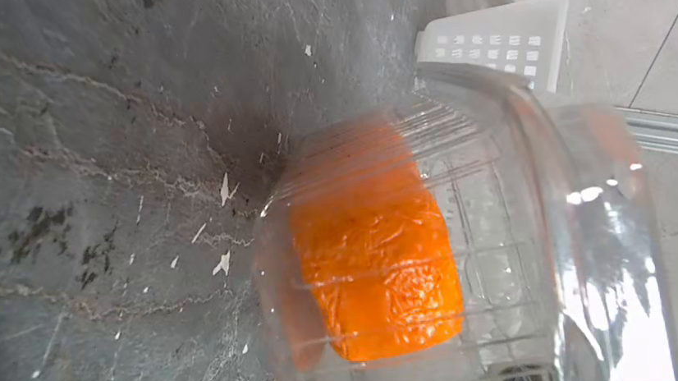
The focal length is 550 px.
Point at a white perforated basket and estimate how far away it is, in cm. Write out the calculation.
Location: (507, 39)
Edges: (426, 27), (563, 44)
Size in pixels = √((563 − 426)² + (44 − 27)²) = 138 px
Physical size ≈ 10.4 cm
Distance = focal length × physical size ÷ size in pixels = 550 × 10.4 ÷ 138 = 41.4 cm
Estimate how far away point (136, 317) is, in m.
0.14
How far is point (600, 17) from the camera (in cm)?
56.4
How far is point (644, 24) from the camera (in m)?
0.56
